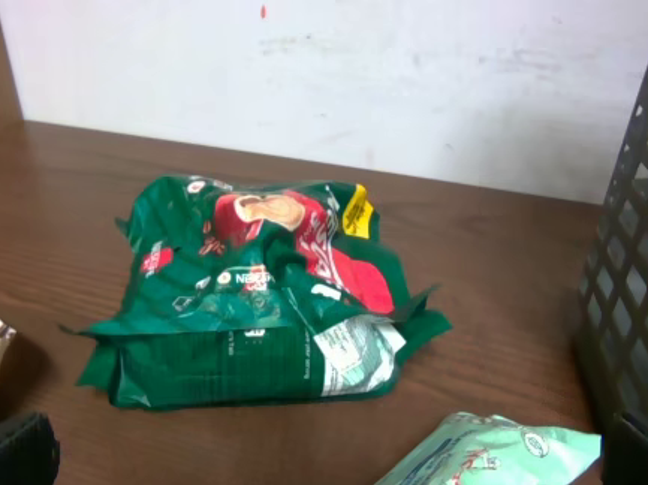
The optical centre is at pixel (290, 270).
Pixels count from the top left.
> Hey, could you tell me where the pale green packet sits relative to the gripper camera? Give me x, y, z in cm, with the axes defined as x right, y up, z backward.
(8.8, -8.7, -21.5)
